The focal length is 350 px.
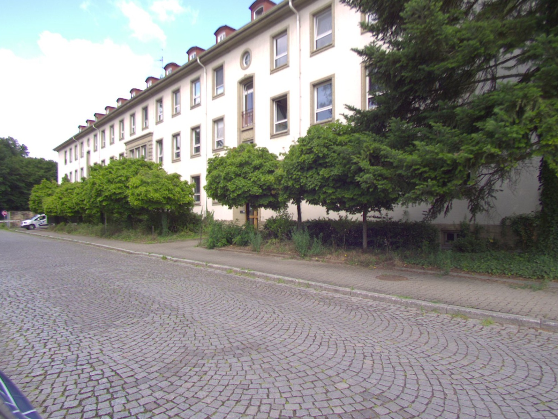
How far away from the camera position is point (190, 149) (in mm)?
25697

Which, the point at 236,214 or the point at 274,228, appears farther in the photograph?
the point at 236,214

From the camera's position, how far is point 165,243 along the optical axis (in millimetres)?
18640

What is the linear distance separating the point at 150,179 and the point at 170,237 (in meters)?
3.40

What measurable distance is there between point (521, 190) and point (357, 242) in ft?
18.2

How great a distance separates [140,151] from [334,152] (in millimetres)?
27182

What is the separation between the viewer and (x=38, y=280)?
7.68 meters

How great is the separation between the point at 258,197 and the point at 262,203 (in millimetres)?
374

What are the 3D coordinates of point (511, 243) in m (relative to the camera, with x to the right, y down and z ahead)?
(7.34, 1.04, 11.04)

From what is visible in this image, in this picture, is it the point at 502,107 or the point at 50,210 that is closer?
the point at 502,107

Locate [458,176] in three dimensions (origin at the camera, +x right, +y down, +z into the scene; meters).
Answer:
(3.36, -0.61, 6.55)

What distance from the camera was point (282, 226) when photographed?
1457cm

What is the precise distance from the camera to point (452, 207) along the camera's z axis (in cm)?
1024

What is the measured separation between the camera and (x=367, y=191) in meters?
9.48

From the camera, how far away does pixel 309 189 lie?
10.4 m

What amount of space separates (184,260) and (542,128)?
10.3m

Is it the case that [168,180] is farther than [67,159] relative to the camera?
No

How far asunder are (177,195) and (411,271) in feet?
46.4

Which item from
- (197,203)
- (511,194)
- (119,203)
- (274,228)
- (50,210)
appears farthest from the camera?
(50,210)

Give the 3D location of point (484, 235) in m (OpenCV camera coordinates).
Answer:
(6.79, 0.84, 11.55)

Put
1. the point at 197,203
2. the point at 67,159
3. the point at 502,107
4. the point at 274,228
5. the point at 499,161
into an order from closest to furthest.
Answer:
the point at 502,107, the point at 499,161, the point at 274,228, the point at 197,203, the point at 67,159

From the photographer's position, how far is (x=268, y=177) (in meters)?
12.7

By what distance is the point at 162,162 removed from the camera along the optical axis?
94.7 ft
